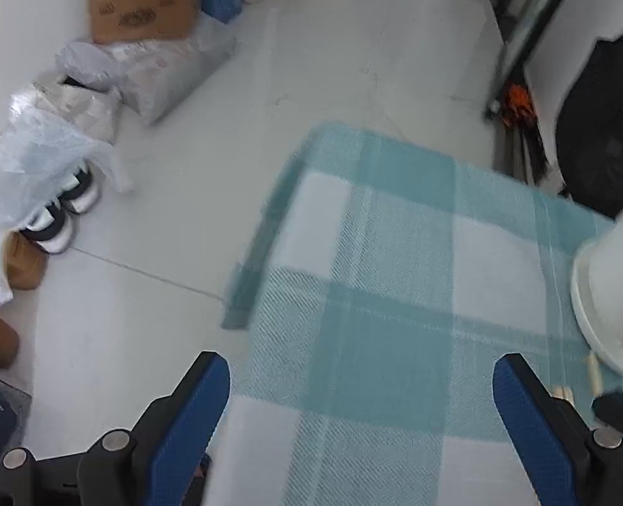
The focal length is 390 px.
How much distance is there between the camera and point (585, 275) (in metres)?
0.217

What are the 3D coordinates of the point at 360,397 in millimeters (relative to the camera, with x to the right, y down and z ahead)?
(23, 70, 181)

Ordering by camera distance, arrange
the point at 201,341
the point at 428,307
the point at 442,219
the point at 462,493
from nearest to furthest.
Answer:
the point at 462,493 < the point at 428,307 < the point at 442,219 < the point at 201,341

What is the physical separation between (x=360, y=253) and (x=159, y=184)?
643 millimetres

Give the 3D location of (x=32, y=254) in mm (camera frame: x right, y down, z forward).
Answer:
(-511, 1, 586)

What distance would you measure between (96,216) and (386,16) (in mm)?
1254

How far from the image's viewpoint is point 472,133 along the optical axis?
38.62 inches

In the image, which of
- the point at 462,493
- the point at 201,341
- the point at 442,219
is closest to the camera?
the point at 462,493

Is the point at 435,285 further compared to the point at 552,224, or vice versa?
the point at 552,224

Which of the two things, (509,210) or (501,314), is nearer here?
(501,314)

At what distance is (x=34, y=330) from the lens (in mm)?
563

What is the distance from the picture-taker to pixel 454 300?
21.7cm

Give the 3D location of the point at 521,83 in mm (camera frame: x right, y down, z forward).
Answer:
(682, -572, 1086)

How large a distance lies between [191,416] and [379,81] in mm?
1119

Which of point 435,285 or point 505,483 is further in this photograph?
point 435,285

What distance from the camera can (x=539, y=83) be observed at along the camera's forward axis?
3.280 feet

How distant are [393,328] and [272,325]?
0.064 meters

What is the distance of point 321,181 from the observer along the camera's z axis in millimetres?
248

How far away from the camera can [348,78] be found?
3.363 feet

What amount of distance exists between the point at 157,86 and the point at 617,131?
864mm

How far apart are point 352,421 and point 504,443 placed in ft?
0.282

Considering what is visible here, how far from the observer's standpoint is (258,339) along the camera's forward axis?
7.44 inches

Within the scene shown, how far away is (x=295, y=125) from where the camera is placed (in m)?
0.892
